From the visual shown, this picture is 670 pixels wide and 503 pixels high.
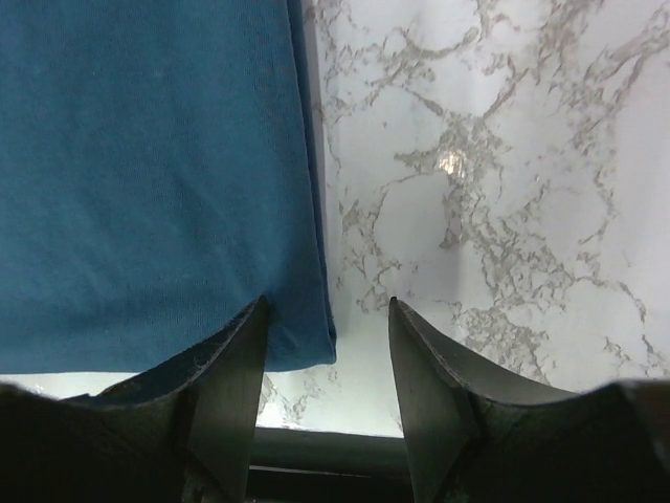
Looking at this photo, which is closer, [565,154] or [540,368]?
[565,154]

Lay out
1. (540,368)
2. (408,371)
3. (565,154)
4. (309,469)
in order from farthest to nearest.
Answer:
(309,469) > (540,368) > (565,154) > (408,371)

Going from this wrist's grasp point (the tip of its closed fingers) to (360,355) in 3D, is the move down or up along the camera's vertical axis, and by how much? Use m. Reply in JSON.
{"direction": "down", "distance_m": 0.020}

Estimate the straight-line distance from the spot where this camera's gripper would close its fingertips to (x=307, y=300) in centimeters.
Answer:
0.9

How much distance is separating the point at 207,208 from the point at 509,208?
10.5 cm

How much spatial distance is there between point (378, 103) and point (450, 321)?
0.082 metres

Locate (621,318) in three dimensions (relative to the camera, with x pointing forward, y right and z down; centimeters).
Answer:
(14.3, 10.2, 2.3)

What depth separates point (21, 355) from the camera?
17.0 cm

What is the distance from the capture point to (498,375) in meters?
0.080

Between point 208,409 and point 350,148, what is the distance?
9.5 centimetres

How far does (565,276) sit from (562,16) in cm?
8.2

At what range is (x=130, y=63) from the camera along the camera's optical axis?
13.8cm

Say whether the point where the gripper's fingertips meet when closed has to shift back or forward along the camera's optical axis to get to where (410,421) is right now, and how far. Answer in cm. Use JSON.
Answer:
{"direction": "back", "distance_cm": 4.1}

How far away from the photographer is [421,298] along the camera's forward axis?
150 mm

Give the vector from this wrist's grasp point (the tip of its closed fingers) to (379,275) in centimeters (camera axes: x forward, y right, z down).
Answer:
(0.1, 1.9, -1.3)

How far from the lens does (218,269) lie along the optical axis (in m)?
0.152

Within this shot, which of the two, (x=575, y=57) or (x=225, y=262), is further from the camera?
(x=225, y=262)

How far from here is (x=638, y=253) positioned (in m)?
0.136

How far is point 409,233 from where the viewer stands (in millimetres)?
145

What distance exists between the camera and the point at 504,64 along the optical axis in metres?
0.127

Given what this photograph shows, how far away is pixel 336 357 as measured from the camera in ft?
0.530

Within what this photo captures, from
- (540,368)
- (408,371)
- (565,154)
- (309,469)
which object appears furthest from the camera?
(309,469)

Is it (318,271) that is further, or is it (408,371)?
(318,271)

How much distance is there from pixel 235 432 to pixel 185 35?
12.2cm

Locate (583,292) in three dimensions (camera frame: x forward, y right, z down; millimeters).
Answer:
(142, 88, 14)

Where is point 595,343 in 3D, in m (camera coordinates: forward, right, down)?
(0.146, 0.095, 0.033)

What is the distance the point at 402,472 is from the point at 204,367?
4.89 inches
